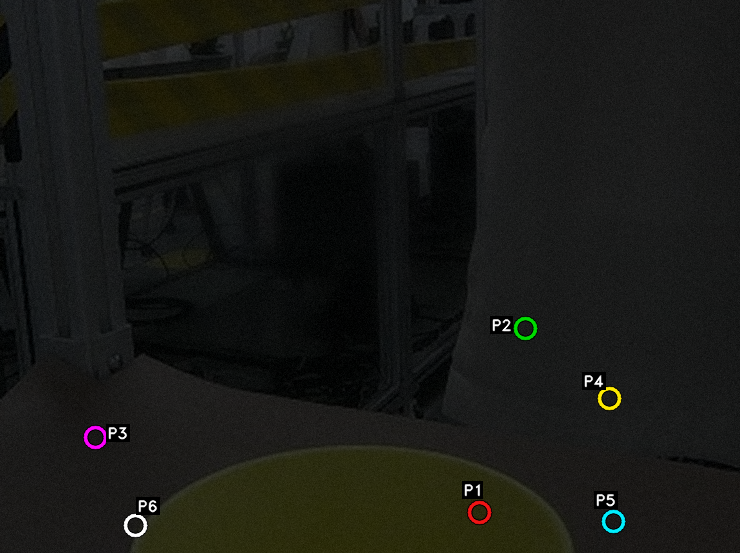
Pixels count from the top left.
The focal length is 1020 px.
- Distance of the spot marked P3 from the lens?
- Approximately 44.8 centimetres
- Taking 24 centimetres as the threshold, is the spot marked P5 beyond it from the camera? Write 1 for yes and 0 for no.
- 1
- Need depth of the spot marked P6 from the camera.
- Approximately 37.7 centimetres
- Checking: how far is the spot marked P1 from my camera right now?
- Approximately 20.0 centimetres
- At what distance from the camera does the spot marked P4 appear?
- Approximately 104.2 centimetres
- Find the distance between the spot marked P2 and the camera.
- Approximately 103.3 centimetres
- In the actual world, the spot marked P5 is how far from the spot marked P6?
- Approximately 17.5 centimetres
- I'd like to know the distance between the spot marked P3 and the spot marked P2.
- Approximately 64.7 centimetres
